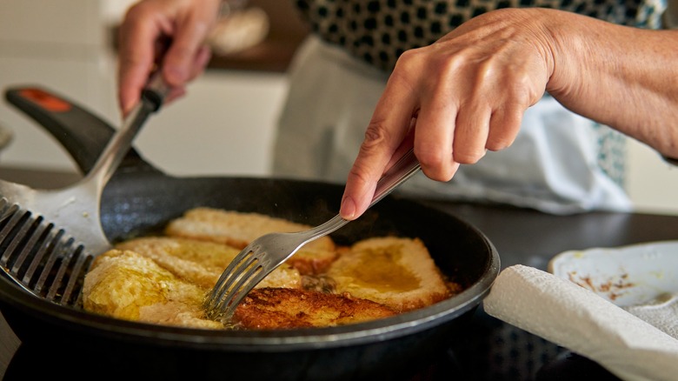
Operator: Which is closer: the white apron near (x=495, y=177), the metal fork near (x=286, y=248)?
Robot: The metal fork
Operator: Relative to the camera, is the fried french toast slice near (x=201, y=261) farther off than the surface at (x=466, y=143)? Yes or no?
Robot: Yes
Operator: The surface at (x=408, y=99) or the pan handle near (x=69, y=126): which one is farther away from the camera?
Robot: The pan handle near (x=69, y=126)
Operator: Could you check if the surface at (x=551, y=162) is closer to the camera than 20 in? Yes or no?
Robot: No
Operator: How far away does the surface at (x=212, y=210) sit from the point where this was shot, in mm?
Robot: 697 mm
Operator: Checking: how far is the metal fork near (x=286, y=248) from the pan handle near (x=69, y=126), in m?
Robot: 0.227 m
